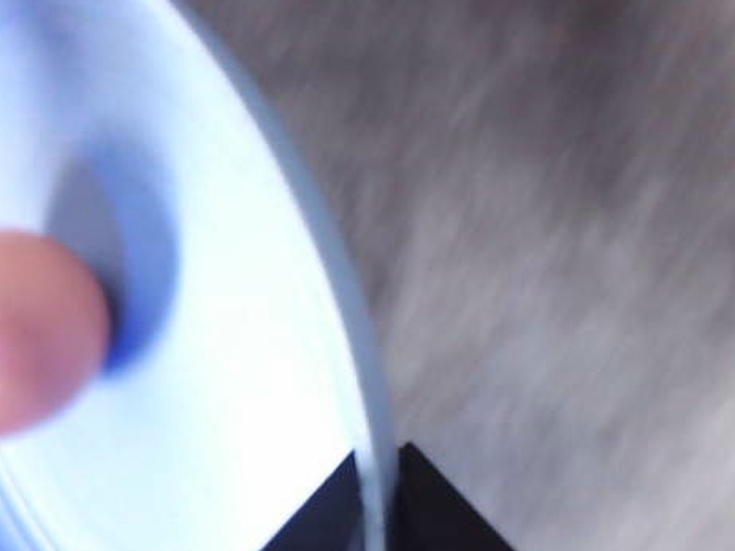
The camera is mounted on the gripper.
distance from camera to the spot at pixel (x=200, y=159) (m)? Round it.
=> The depth is 0.14m.
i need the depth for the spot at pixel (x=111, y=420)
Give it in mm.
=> Depth: 184mm.
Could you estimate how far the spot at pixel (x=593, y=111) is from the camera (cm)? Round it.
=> I'd estimate 16cm.
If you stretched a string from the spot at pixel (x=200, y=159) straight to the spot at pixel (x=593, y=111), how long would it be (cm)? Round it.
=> Approximately 8cm.
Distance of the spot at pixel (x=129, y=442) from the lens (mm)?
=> Roughly 182mm from the viewpoint.
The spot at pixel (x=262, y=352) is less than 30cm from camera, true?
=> Yes.
